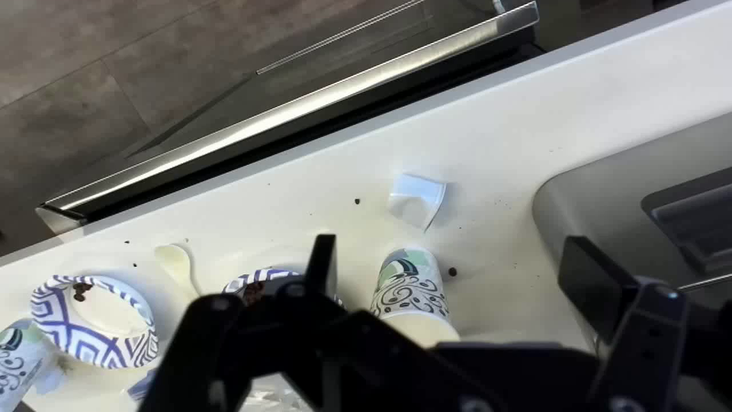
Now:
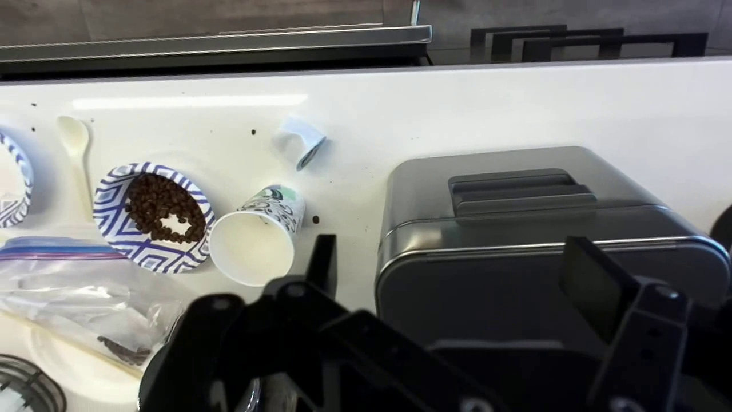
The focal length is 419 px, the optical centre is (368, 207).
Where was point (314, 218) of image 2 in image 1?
[451, 271]
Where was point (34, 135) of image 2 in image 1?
[137, 270]
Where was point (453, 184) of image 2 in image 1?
[654, 210]
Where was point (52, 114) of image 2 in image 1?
[148, 246]
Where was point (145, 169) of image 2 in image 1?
[257, 278]
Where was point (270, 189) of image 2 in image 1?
[396, 260]
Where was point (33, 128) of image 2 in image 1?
[134, 264]
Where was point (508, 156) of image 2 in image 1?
[696, 137]
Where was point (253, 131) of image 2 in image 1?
[356, 201]
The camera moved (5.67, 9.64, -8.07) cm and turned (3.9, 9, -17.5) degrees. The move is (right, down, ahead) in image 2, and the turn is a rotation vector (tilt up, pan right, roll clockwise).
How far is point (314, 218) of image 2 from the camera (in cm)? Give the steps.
In image 1: (451, 271)
Lens distortion: small
Corrected for the turn = (451, 271) rotated by (-3.9, -9, 17.5) degrees = (359, 311)
Parallax in y = 311 - 218 = 93 px
Pixels from centre = 311 - 207 = 104 px
Depth = (focal length * move down - pixels from centre * move ahead) / parallax = (419 * 9.64 - 104 * (-8.07)) / 93 = (4039.16 - (-839.28)) / 93 = 4878.44 / 93 = 52.5 cm
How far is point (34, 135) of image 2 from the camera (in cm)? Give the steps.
In image 1: (137, 270)
Lens distortion: small
Corrected for the turn = (137, 270) rotated by (-3.9, -9, 17.5) degrees = (27, 216)
Parallax in y = 216 - 135 = 81 px
Pixels from centre = 216 - 207 = 9 px
Depth = (focal length * move down - pixels from centre * move ahead) / parallax = (419 * 9.64 - 9 * (-8.07)) / 81 = (4039.16 - (-72.63)) / 81 = 4111.79 / 81 = 50.8 cm
